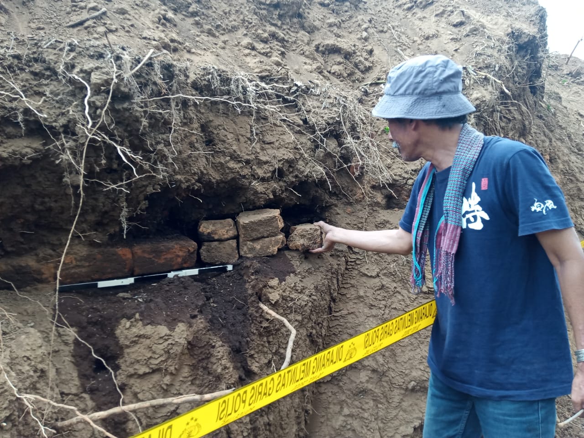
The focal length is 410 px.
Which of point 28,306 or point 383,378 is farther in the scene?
point 383,378

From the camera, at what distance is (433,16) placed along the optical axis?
17.8ft

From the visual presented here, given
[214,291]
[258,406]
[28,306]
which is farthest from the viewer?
[214,291]

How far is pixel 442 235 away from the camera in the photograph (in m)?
1.79

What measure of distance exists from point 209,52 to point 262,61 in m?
0.47

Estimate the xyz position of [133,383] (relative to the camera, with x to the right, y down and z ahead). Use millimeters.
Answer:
(-922, 962, 2395)

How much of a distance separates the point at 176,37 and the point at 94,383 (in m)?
2.59

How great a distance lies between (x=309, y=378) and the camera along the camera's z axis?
87.3 inches

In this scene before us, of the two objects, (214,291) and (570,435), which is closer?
(214,291)

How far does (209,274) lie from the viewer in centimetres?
300

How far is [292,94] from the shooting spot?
135 inches

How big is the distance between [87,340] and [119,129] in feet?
4.05

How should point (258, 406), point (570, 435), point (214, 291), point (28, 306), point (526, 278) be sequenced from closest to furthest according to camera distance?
1. point (526, 278)
2. point (258, 406)
3. point (28, 306)
4. point (214, 291)
5. point (570, 435)

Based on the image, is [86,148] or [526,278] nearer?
[526,278]

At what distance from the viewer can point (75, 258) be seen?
2.53 m

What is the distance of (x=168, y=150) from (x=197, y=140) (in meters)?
0.29

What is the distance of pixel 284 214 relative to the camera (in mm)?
3414

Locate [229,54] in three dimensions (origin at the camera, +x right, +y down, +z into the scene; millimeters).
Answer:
(-547, -1441, 3607)

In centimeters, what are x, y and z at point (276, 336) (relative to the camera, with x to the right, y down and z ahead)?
(-11, 82, 286)

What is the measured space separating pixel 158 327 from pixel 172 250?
21.6 inches

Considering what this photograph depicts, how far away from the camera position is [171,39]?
3.26 meters

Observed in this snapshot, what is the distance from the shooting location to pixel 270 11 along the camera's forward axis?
14.0ft

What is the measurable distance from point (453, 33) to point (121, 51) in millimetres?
4255
